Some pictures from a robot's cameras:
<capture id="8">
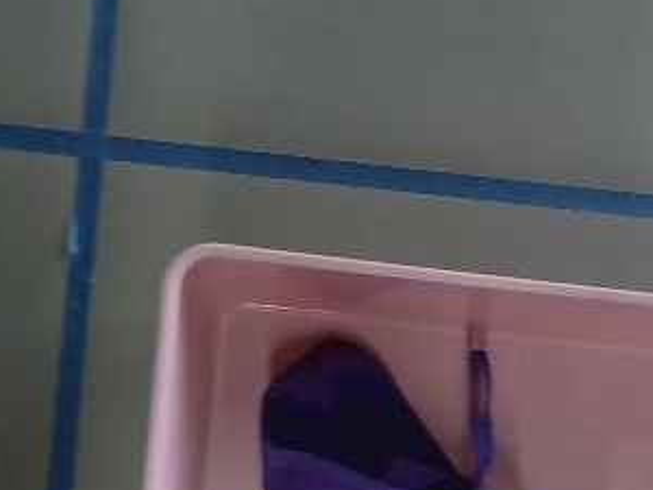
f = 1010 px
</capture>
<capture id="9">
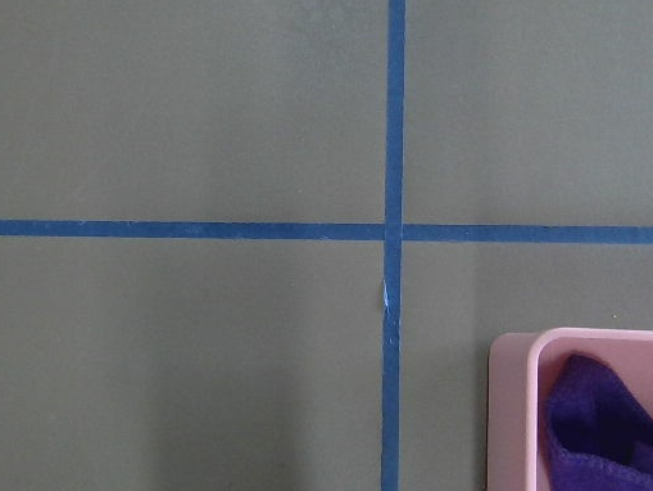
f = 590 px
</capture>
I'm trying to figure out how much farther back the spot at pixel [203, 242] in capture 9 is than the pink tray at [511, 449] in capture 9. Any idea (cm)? Close to 7.9 cm.
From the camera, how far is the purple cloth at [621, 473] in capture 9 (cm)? Close to 29.6 cm.
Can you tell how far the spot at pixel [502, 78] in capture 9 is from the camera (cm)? 36.4 cm.
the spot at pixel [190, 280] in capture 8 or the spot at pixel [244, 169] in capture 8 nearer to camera The spot at pixel [190, 280] in capture 8.
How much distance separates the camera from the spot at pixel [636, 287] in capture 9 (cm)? 35.4 cm, roughly.
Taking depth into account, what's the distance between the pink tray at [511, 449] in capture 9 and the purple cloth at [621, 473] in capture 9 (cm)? roughly 6.1 cm
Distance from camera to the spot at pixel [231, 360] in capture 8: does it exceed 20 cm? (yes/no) yes
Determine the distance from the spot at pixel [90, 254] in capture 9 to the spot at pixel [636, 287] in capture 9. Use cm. Roughly 32.8 cm.
